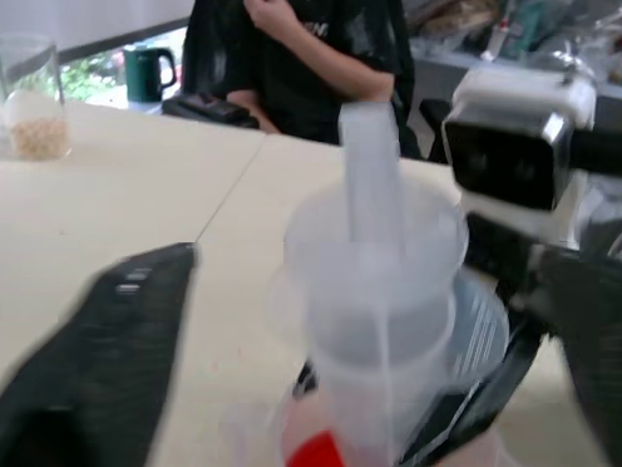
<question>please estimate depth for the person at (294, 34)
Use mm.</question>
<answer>969 mm.</answer>
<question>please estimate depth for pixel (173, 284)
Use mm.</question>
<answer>87 mm.</answer>
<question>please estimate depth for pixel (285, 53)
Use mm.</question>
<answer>1021 mm.</answer>
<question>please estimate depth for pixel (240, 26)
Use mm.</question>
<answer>1035 mm.</answer>
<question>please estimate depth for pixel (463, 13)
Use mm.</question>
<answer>1385 mm.</answer>
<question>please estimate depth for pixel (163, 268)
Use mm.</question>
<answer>85 mm.</answer>
